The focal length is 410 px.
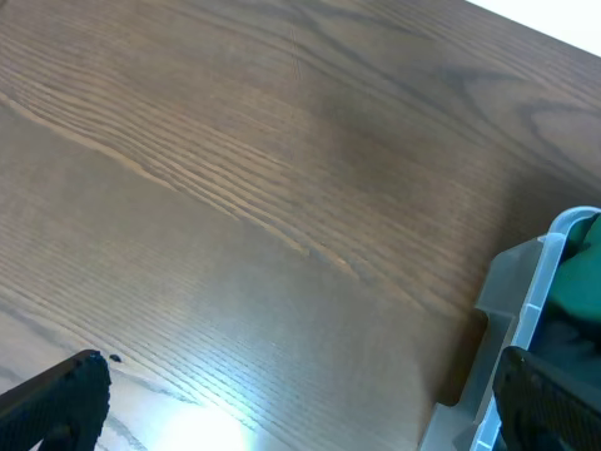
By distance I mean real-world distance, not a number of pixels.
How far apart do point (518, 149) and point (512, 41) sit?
132 mm

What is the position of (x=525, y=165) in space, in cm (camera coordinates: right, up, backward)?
(24.9, 6.6, -45.2)

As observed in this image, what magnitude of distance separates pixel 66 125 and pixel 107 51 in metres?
0.100

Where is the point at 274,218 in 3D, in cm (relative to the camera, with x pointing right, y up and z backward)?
(-2.8, 0.7, -44.0)

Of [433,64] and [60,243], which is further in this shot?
[433,64]

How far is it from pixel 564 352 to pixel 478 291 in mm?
145

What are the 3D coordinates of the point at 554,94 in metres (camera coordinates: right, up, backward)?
(0.290, 0.149, -0.466)

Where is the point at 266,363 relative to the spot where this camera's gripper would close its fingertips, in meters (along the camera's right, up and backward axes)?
(-0.033, -0.108, -0.320)

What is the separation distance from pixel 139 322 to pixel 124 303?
0.085ft

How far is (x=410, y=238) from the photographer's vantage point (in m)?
0.437

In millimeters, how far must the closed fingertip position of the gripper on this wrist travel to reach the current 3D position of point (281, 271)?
337

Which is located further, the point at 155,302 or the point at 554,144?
the point at 554,144

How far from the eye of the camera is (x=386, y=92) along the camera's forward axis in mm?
466

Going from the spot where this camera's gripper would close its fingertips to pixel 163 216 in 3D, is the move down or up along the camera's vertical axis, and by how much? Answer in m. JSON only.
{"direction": "up", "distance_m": 0.044}

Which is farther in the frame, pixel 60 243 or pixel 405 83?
pixel 405 83

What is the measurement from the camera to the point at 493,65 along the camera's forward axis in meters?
0.472

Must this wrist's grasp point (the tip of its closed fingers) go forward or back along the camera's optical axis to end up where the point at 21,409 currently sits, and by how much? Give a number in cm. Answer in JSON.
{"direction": "back", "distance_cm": 2.6}

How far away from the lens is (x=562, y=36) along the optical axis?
0.473 m

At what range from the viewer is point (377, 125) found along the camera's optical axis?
0.459 m

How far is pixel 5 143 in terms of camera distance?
454mm

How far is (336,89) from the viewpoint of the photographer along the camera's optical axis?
1.529 feet

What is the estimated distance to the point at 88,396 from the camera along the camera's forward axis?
0.289 feet

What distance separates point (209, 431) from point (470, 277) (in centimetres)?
31.1

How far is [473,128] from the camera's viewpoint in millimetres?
459

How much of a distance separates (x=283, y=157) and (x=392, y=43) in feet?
0.617
